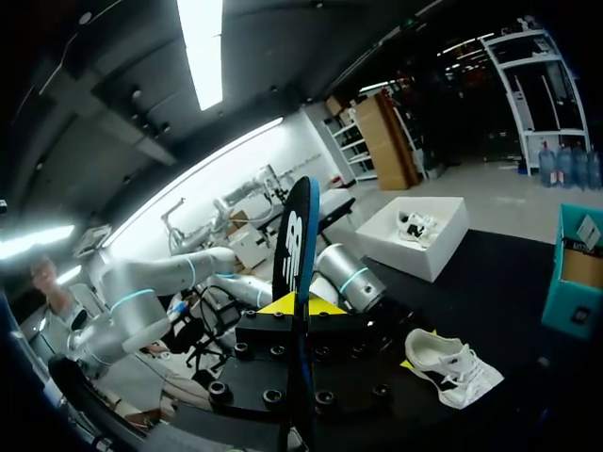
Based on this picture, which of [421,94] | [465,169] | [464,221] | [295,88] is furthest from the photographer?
[295,88]

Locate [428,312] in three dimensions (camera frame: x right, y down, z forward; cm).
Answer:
(35.6, 25.7, 44.4)

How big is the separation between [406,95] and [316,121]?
8.858ft

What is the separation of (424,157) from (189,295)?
4.015m

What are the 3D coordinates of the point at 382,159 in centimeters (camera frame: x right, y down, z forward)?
(147.5, -115.5, 335.5)

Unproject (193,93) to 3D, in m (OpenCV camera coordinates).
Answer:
(-1.865, -2.192, 2.504)

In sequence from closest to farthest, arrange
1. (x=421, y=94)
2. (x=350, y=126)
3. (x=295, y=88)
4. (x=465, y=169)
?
(x=465, y=169)
(x=421, y=94)
(x=350, y=126)
(x=295, y=88)

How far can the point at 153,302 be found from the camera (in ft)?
0.973

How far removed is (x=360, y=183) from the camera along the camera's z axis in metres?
4.995

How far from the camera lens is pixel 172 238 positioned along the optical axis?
1.590 metres

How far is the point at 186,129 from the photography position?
353.7 centimetres

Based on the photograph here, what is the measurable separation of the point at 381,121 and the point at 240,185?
269.4 cm

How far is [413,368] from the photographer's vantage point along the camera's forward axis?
30.0 centimetres

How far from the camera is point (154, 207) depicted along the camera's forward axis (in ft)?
12.739

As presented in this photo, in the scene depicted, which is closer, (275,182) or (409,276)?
(409,276)

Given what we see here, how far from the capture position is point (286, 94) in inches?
176.37

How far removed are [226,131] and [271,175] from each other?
3.501 m

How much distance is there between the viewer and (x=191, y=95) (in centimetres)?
252.7

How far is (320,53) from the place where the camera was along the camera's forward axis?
301.5 centimetres

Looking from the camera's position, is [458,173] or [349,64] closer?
[458,173]

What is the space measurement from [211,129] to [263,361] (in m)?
5.137

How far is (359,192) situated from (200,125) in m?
4.066

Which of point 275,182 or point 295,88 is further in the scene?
point 295,88
